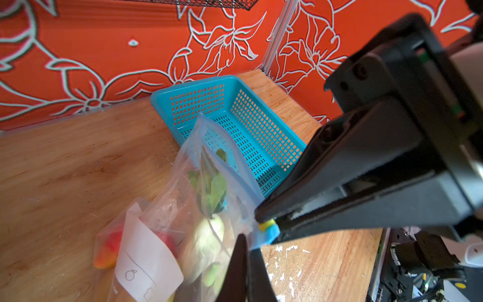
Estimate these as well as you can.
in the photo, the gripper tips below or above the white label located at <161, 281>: above
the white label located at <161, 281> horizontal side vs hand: left
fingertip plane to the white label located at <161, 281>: 2.9 cm
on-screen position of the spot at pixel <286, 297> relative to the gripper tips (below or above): below
